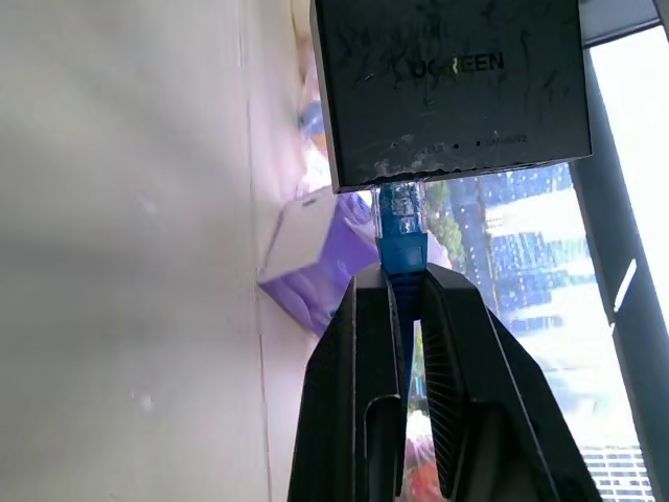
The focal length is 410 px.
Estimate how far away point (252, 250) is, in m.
0.306
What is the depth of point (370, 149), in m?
0.078
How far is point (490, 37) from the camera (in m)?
0.077
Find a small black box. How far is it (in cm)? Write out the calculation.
Position in the image: (440, 88)
Opposite edges: (322, 96), (582, 71)
Span in pixels = √((582 − 322)² + (96 − 71)²) = 261 px
Real span ≈ 5.0 cm
Depth = focal length × real span / span in pixels = 410 × 5.0 / 261 = 7.9 cm
